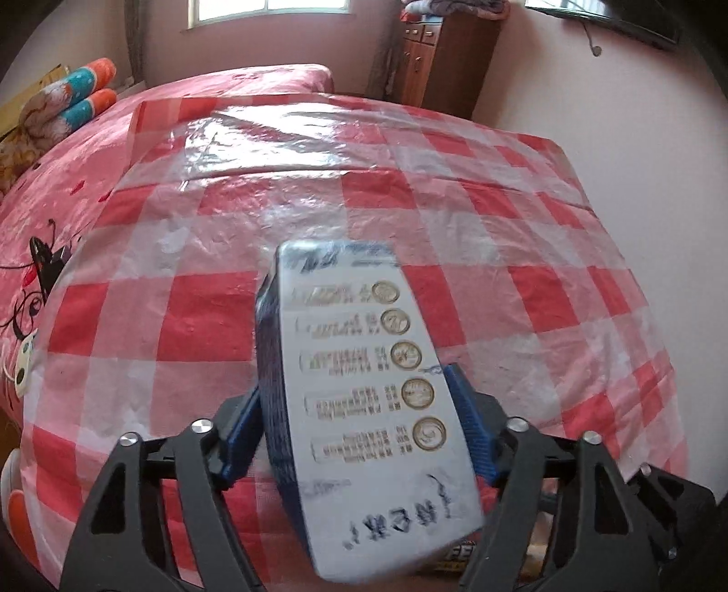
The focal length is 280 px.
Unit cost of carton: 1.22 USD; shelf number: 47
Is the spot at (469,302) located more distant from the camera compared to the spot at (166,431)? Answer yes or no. Yes
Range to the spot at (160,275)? 143 mm
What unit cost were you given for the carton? 1.22 USD
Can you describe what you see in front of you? My gripper is around a tall white and dark blue box with round icons on one face, above a table covered in red and white checks, with a pink-covered bed, a wooden cabinet and a window behind it.
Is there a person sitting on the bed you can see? No, nobody is there.
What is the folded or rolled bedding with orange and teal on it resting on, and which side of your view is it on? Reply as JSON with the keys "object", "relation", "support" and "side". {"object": "orange and teal bedding", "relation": "on", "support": "bed", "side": "left"}
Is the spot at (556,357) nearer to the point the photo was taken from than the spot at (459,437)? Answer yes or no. No
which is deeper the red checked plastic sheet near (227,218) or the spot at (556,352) The red checked plastic sheet near (227,218)
